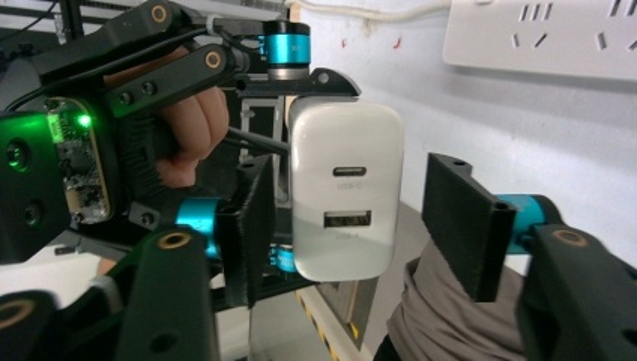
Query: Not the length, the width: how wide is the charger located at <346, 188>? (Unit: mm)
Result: The breadth of the charger located at <346, 188> is about 36 mm.
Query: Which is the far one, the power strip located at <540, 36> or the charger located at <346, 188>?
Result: For the power strip located at <540, 36> versus the charger located at <346, 188>, the deeper object is the power strip.
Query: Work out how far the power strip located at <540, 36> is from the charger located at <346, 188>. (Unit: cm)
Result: Taking depth into account, the power strip located at <540, 36> and the charger located at <346, 188> are 15.4 cm apart.
